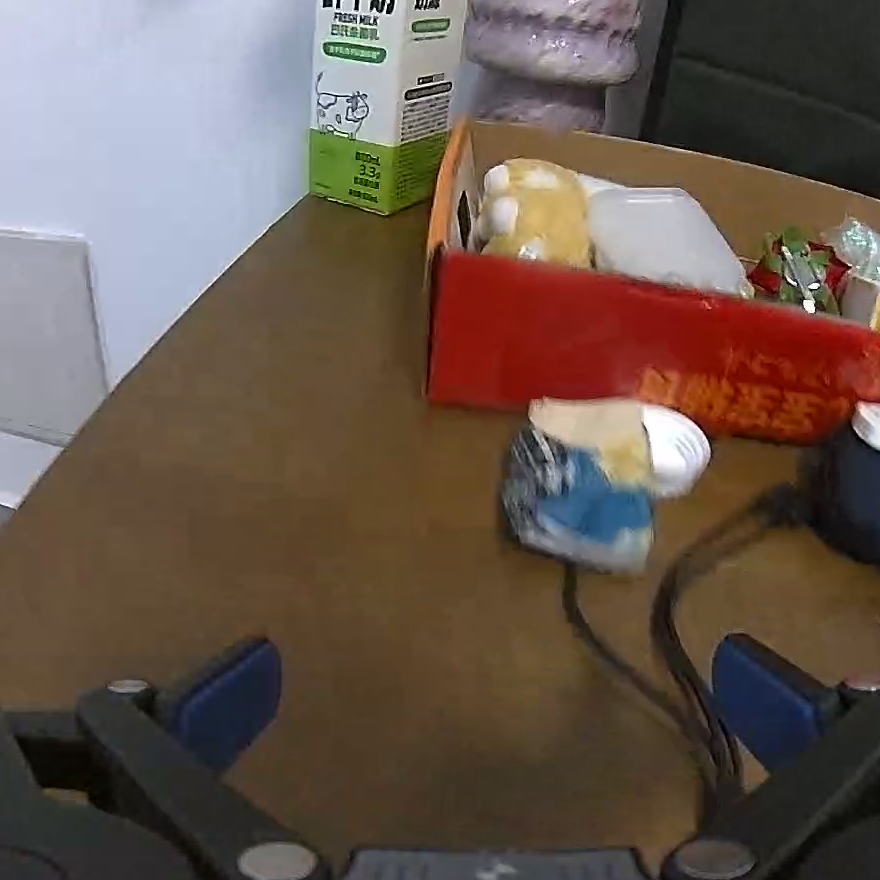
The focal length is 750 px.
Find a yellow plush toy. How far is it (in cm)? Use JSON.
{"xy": [539, 217], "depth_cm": 36.6}
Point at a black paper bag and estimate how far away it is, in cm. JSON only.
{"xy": [839, 32], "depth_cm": 42.8}
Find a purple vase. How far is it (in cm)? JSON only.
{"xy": [554, 7], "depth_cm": 43.6}
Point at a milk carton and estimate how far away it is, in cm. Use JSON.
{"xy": [389, 42], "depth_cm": 39.7}
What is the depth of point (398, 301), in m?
0.383
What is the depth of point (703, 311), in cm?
27.8
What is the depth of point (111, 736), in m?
0.078
